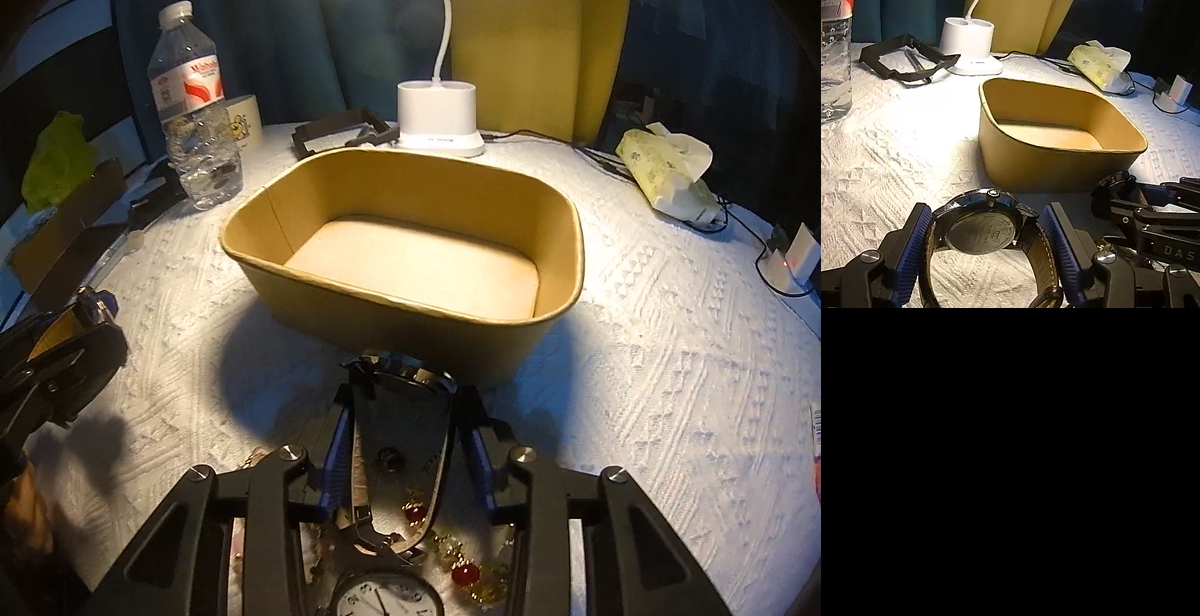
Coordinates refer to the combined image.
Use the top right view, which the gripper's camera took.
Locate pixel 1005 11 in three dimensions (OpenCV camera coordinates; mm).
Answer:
(-4, -274, 441)

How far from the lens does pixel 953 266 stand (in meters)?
0.15

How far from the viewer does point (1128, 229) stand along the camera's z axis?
0.17 meters

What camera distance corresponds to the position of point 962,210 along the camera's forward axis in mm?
106

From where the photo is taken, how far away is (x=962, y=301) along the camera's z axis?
5.19 inches

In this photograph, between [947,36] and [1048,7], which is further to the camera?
[1048,7]

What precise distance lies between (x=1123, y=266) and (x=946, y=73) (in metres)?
0.36

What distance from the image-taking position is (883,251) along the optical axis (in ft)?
0.25

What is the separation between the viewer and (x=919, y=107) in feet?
0.90

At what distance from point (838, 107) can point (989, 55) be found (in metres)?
0.30

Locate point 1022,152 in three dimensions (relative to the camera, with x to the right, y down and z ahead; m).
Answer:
(0.008, -0.001, 0.180)

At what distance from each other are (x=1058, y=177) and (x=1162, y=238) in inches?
3.86

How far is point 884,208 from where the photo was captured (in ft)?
0.53

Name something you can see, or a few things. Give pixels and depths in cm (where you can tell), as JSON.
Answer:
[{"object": "clear water bottle", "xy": [827, 10]}, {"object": "white desk lamp", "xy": [970, 43], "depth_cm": 38.8}, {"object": "black wristwatch", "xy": [986, 242], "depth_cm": 11.5}, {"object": "table", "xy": [833, 193], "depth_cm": 15.6}]

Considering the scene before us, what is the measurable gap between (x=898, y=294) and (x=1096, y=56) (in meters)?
0.51

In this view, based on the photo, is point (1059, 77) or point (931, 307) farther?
point (1059, 77)

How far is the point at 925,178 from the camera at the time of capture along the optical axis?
0.20 m

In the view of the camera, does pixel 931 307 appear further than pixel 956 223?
No
